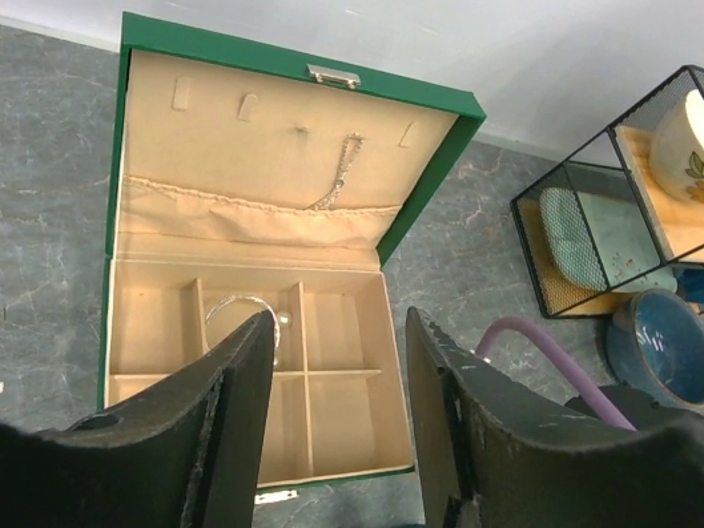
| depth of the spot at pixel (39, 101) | 45cm. |
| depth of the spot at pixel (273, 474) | 41cm. |
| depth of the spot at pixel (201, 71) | 29cm. |
